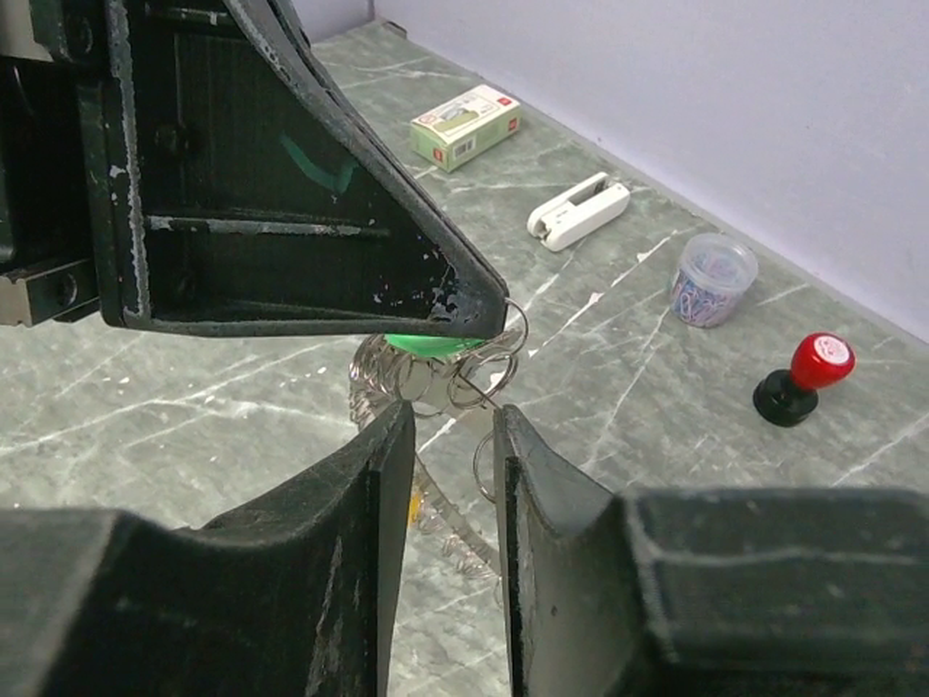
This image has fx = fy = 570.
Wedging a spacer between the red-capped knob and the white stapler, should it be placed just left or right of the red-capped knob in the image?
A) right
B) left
B)
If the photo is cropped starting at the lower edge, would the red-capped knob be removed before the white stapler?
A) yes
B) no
A)
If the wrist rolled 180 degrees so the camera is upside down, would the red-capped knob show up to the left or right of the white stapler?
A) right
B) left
B)
